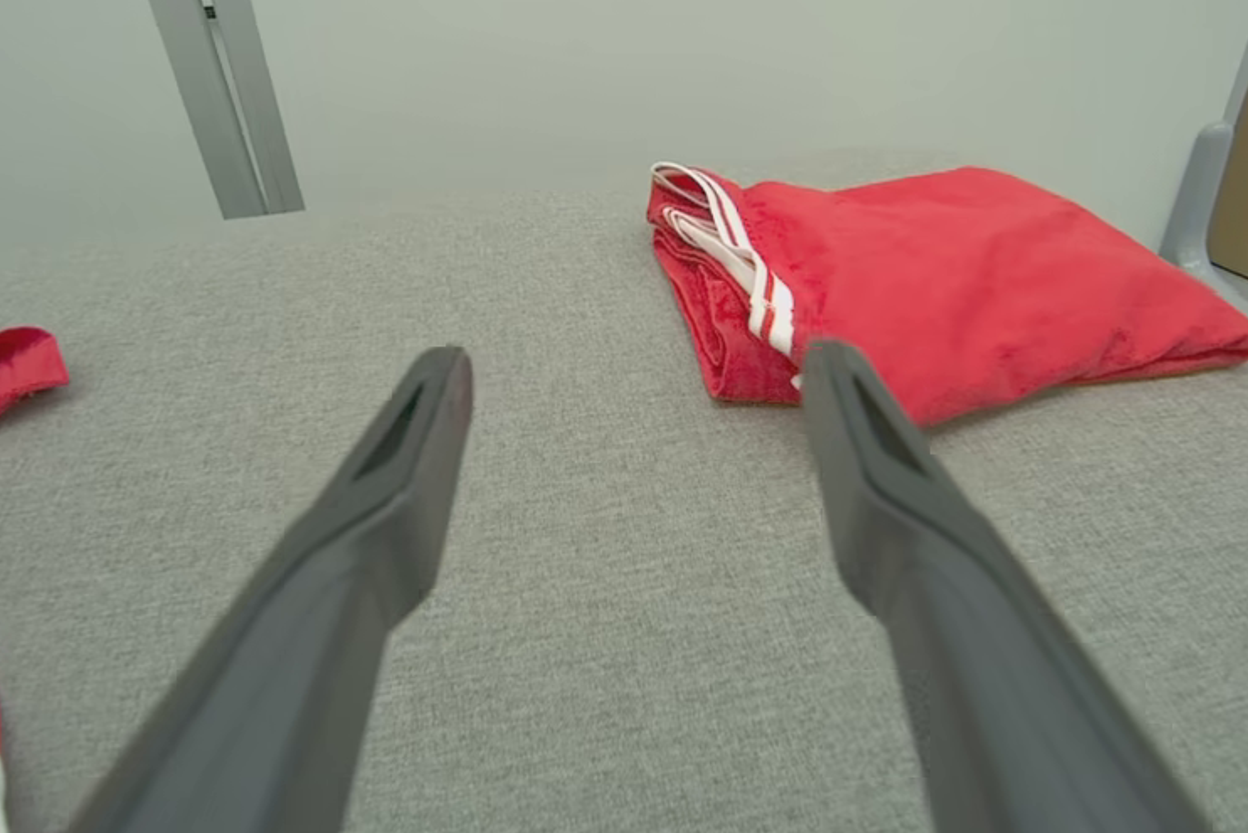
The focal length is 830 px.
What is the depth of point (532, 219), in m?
0.432
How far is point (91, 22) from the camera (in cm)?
67.1
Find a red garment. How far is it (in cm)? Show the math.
Position in the image: (999, 300)
Edge pixels: (675, 292), (1225, 301)
Size in pixels = sqrt((1225 - 675)^2 + (301 - 292)^2) = 550 px
Real size: about 21.3 cm
Distance from the camera = focal length * real size / size in pixels = 830 * 21.3 / 550 = 32.1 cm
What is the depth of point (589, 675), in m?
0.213
